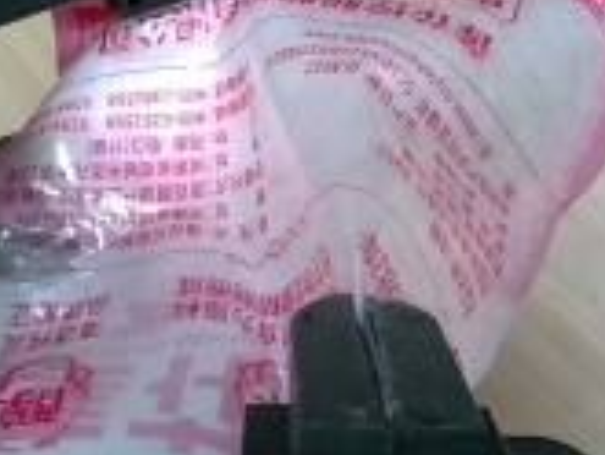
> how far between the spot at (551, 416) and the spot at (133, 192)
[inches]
6.5
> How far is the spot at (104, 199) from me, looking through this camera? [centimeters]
14.9
